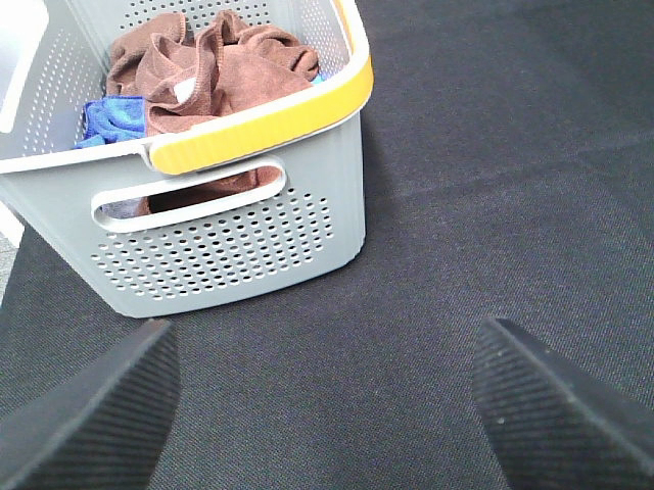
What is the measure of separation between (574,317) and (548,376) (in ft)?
1.08

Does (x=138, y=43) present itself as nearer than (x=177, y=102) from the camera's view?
No

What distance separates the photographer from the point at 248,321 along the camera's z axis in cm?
41.6

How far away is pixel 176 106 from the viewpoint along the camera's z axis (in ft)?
1.39

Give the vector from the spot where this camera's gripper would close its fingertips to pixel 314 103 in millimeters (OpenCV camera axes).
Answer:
(-6, -101, 174)

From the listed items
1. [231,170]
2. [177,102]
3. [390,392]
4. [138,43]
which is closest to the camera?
[231,170]

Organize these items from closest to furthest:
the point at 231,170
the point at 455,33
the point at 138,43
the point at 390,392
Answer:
the point at 231,170 → the point at 390,392 → the point at 138,43 → the point at 455,33

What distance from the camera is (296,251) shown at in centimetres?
39.3

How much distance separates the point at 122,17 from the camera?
0.57 m

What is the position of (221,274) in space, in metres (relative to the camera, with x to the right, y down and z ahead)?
(-0.080, 0.040, 0.389)

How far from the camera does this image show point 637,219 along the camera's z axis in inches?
16.96

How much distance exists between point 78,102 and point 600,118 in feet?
1.71

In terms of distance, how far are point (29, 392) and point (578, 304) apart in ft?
1.41

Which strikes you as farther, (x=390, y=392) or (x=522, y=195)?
(x=522, y=195)

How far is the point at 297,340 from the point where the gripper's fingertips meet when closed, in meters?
0.28

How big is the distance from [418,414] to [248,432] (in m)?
0.12

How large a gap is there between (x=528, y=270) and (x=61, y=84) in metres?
0.45

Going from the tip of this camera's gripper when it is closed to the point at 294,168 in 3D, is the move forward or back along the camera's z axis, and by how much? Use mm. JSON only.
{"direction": "forward", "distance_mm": 208}

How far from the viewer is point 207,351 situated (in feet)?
1.32

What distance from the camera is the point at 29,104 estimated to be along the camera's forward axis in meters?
0.40

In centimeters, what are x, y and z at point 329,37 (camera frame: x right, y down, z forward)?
(0.4, -17.0, 46.4)

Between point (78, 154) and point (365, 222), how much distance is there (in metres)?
0.26

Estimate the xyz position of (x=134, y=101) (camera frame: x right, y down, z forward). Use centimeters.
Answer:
(-18.7, -11.9, 49.8)

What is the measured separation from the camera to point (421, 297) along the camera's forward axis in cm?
40.9

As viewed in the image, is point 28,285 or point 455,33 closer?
point 28,285

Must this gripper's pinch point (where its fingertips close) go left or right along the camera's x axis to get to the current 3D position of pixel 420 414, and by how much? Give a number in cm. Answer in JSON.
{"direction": "right", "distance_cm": 6.6}

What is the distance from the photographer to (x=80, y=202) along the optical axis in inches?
12.27
